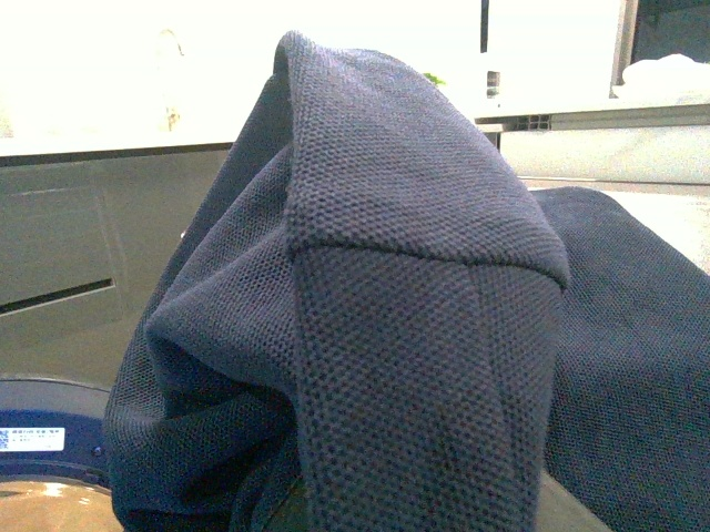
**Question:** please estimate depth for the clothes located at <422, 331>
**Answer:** Roughly 5.8 cm from the viewpoint.

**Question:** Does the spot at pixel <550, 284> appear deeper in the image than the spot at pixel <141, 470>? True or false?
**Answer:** false

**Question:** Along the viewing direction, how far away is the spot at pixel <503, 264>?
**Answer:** 6.2 cm or so.

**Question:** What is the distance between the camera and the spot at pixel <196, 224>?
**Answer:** Somewhere near 11.5 cm.

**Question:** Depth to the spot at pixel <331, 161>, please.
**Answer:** It's about 6.4 cm away.

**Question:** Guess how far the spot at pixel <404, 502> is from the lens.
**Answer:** 5.4 cm from the camera.

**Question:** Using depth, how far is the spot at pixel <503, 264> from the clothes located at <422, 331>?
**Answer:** Around 1.6 cm.

